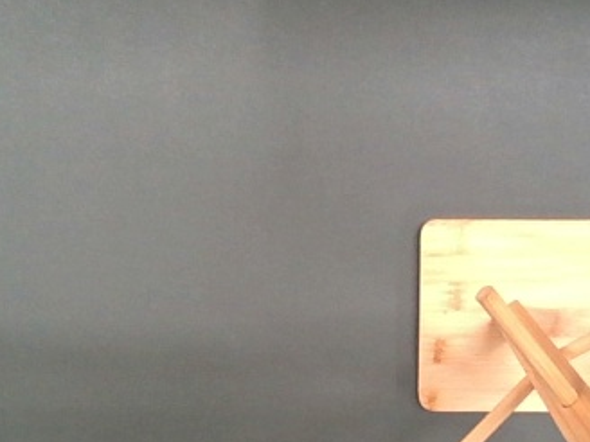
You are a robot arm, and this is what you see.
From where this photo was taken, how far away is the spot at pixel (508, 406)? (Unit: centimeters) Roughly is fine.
42 cm.

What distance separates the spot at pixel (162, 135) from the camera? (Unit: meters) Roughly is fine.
0.58 m.

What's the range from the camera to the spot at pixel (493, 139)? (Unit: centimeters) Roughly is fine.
55 cm.

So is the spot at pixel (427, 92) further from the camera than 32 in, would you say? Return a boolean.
False

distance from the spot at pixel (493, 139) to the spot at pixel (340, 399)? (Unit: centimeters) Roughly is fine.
25 cm.

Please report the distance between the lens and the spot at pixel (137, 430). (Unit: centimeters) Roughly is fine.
61 cm.

